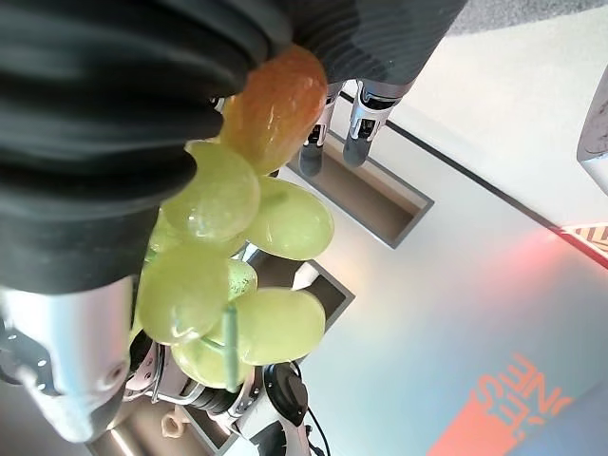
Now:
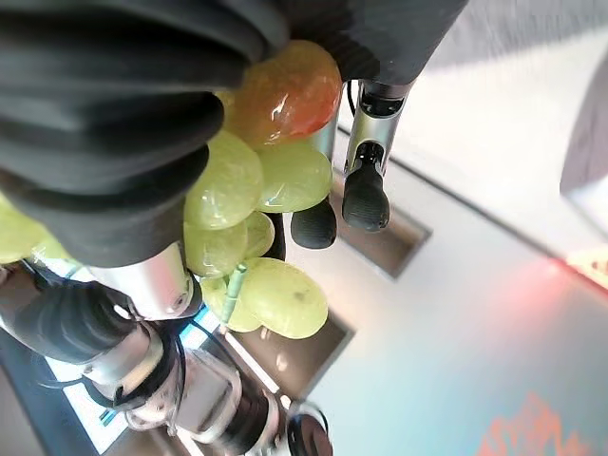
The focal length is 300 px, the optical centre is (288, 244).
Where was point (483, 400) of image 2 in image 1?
[473, 360]
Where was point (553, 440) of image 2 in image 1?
[537, 398]
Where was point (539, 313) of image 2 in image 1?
[533, 280]
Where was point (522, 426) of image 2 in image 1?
[509, 384]
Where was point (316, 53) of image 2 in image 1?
moved
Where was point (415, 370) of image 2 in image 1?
[410, 332]
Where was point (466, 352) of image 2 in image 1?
[460, 317]
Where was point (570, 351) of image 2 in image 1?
[560, 317]
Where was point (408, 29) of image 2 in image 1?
on the gripper
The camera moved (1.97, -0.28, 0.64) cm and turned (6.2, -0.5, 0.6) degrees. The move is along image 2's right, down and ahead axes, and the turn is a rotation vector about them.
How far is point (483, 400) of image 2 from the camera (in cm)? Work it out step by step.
In image 1: (473, 360)
Lens distortion: small
Corrected for the turn = (473, 360) rotated by (-6.2, 0.5, -0.6) degrees = (487, 398)
Shift in x = 487 - 483 = 4 px, too small to triangulate
Estimated depth ~ 111.2 cm
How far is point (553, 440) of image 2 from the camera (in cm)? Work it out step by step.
In image 1: (537, 398)
Lens distortion: small
Corrected for the turn = (537, 398) rotated by (-6.2, 0.5, -0.6) degrees = (560, 440)
Shift in x = 560 - 553 = 7 px, too small to triangulate
Estimated depth ~ 102.9 cm
